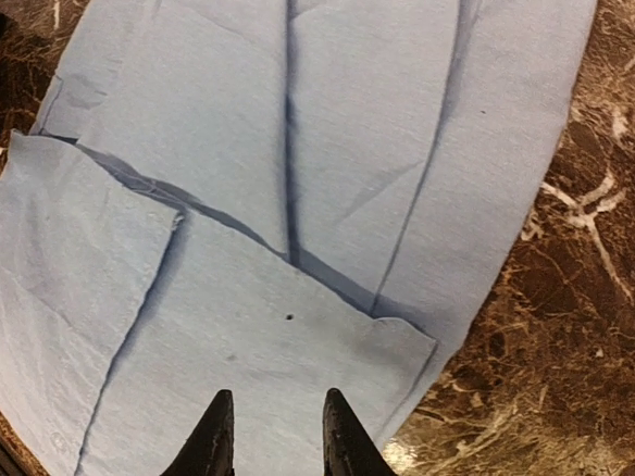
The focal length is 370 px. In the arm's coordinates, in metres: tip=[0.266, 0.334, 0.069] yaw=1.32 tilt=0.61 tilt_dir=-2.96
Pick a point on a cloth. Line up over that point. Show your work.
Cloth: at (344, 125)
Spot straight below the gripper: (313, 358)
Offset right in the image ≈ 0.014 m
Offset up in the image ≈ 0.094 m
Image right, in the arm's axes = (cos(yaw), sin(yaw)) = (cos(1.32), sin(1.32)) = (0.248, 0.969)
Image up, in the arm's axes = (-sin(yaw), cos(yaw)) = (-0.969, 0.248)
Move = offset right × image right + offset up × image up = 0.014 × (0.248, 0.969) + 0.094 × (-0.969, 0.248) = (-0.088, 0.037) m
Target = tip + move = (0.266, 0.334) + (-0.088, 0.037) = (0.178, 0.371) m
Distance to move = √((-0.088)² + 0.037²) = 0.095 m
Already lined up (within 0.02 m)? 0.095 ≥ 0.02, so no
